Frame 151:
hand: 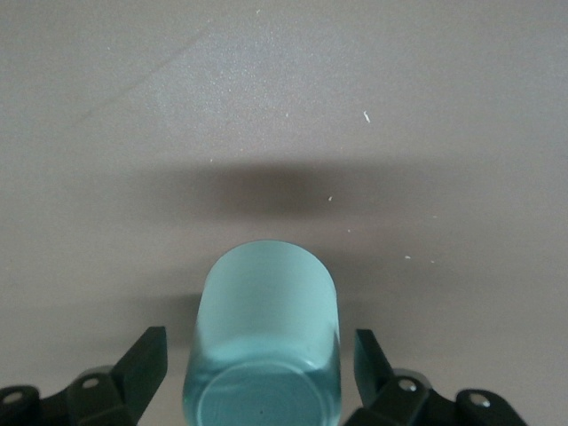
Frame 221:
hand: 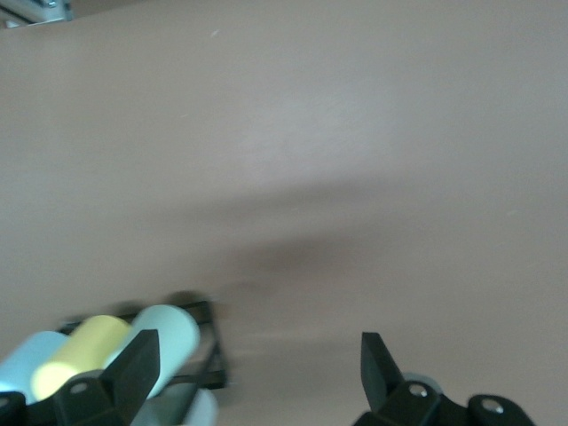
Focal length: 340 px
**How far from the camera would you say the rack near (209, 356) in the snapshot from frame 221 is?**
Approximately 44.5 cm.

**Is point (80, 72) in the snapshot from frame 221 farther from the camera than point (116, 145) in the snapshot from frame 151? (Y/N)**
Y.

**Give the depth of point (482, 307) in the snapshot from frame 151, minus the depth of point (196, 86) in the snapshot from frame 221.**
-24.5 cm.

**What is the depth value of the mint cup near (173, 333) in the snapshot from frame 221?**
Approximately 39.0 cm.

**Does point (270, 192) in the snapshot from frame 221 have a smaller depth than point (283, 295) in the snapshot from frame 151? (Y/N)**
N.

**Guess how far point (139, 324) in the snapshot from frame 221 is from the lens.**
Approximately 39.5 cm.

